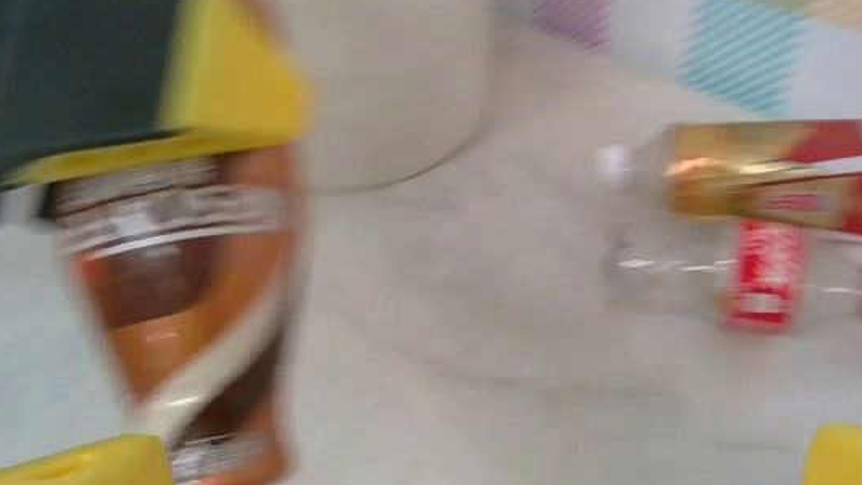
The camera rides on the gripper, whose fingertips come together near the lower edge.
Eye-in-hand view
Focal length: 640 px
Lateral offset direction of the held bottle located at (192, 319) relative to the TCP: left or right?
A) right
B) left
B)
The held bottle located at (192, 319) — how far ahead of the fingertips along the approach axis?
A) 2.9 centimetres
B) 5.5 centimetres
B)
